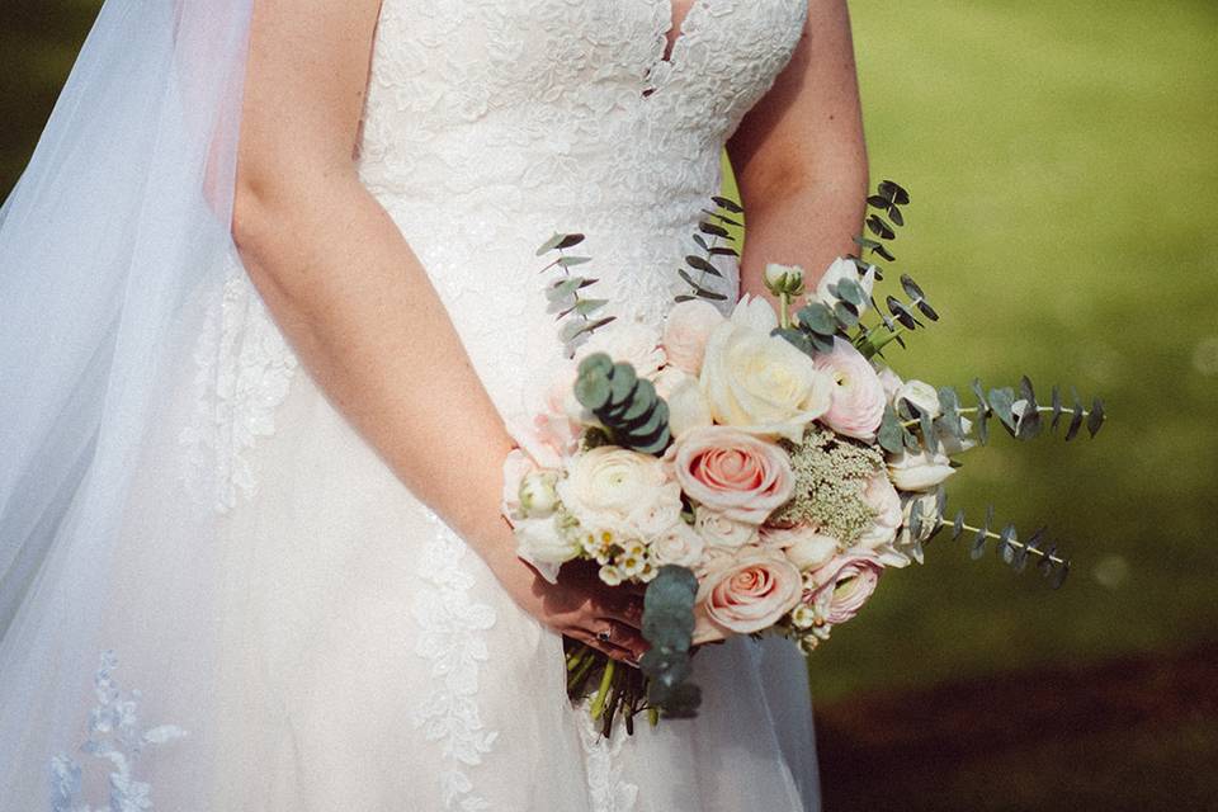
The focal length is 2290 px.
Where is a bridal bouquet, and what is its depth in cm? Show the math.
Pixel: (753, 461)
Endpoints: (519, 547), (1098, 400)
Span in the image = sqrt((1098 - 519)**2 + (547 - 400)**2) = 597 px
Physical span ~ 39.6 cm
Depth = focal length * physical span / span in the image = 2290 * 39.6 / 597 = 151.9 cm
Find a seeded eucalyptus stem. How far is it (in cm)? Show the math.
Pixel: (977, 409)
Endpoints: (901, 421), (1086, 409)
Span in the image = sqrt((1086 - 901)**2 + (421 - 409)**2) = 185 px
Physical span ~ 13.0 cm
Depth = focal length * physical span / span in the image = 2290 * 13.0 / 185 = 160.9 cm
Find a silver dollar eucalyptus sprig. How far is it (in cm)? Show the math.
Pixel: (571, 292)
Endpoints: (557, 234), (574, 354)
Span in the image = sqrt((574 - 557)**2 + (354 - 234)**2) = 121 px
Physical span ~ 8.3 cm
Depth = focal length * physical span / span in the image = 2290 * 8.3 / 121 = 157.1 cm
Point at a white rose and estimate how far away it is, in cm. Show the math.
Pixel: (761, 377)
Endpoints: (717, 327), (805, 426)
Span in the image = sqrt((805 - 717)**2 + (426 - 327)**2) = 132 px
Physical span ~ 8.7 cm
Depth = focal length * physical span / span in the image = 2290 * 8.7 / 132 = 150.9 cm
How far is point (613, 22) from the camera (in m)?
1.676
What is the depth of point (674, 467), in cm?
148.6
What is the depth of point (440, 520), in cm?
161.6
